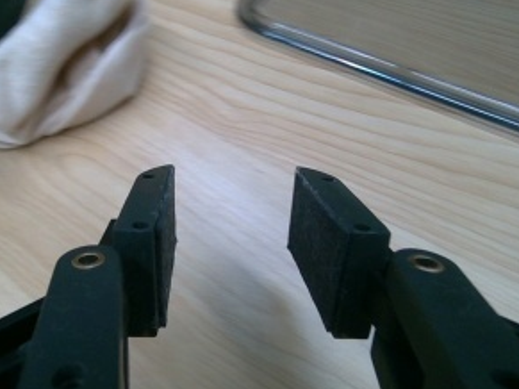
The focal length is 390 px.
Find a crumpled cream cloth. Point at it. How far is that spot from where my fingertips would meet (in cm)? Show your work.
Where the fingertips would meet: pixel (233, 208), depth ≈ 11.2 cm
Crumpled cream cloth: pixel (63, 65), depth ≈ 15.9 cm
Forward = object depth − fingertip depth = 15.9 − 11.2 = 4.7 cm
Right of the fingertips ≈ -6.6 cm
Down from the fingertips ≈ -5.6 cm
Straight-line distance = √(forward² + right² + down²) = √(4.7² + (-6.6)² + (-5.6)²) = 9.8 cm
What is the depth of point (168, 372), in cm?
10.9
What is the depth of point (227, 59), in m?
0.187
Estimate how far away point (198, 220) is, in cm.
13.7
